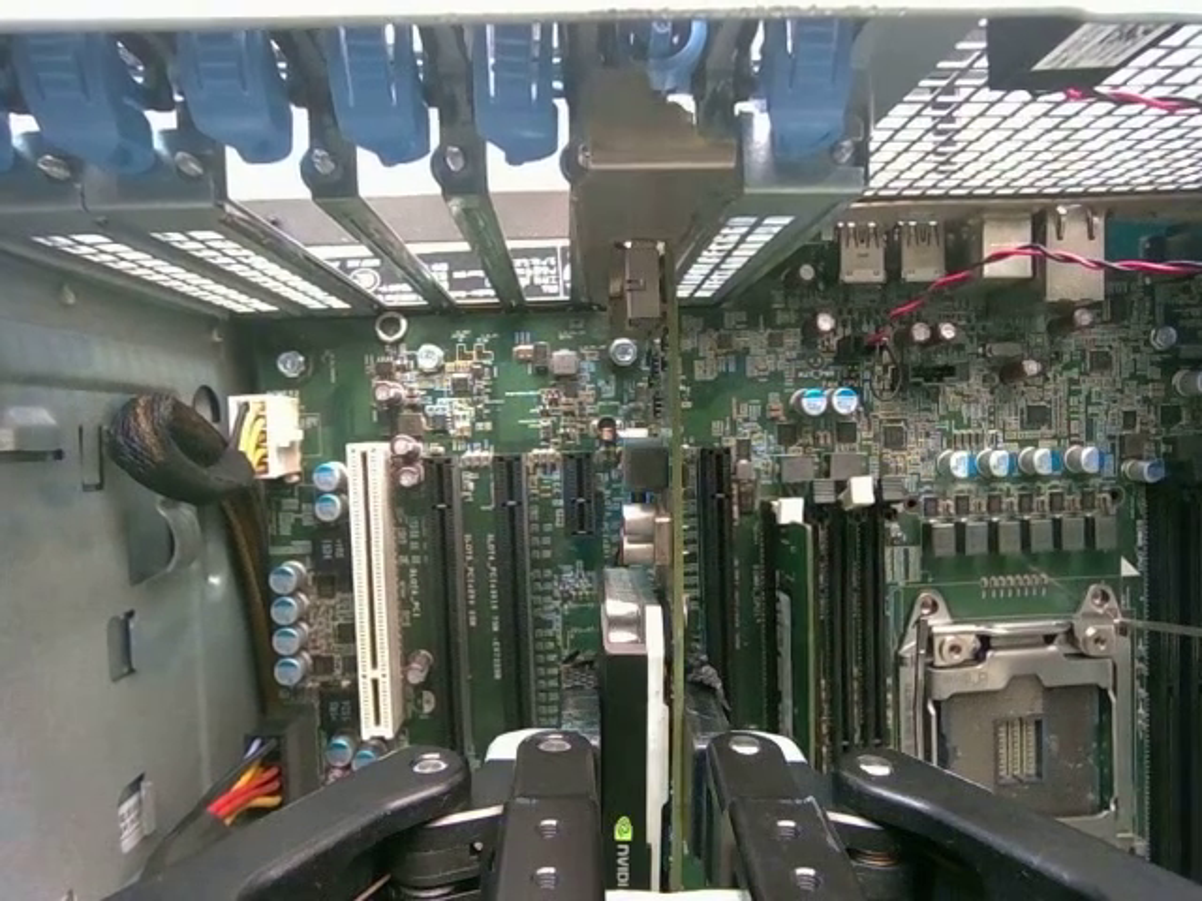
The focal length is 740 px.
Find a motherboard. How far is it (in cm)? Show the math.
Position in the image: (921, 488)
Edges: (273, 480), (1146, 560)
Size in pixels = √((1146 − 273)² + (560 − 480)²) = 877 px
True size ≈ 27.4 cm
Distance = focal length × true size ÷ size in pixels = 740 × 27.4 ÷ 877 = 23.1 cm
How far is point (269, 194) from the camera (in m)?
0.117
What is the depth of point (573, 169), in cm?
11.6
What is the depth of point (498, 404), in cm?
22.5
